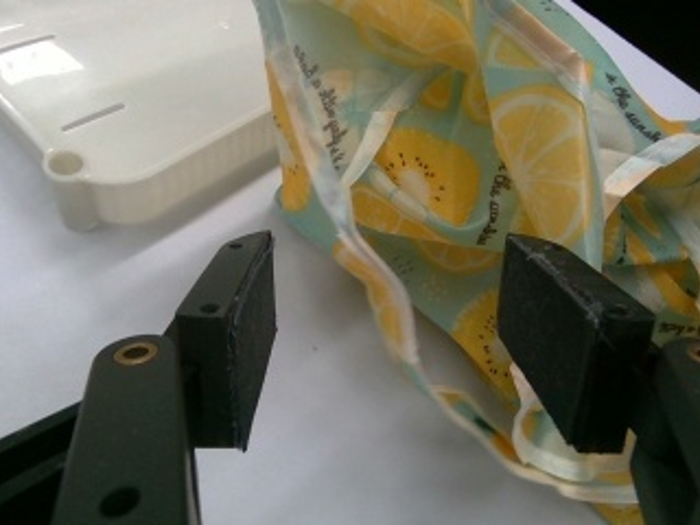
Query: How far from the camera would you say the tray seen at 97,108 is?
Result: 25.5 cm
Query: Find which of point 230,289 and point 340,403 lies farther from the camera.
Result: point 340,403
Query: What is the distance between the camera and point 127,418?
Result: 5.6 cm
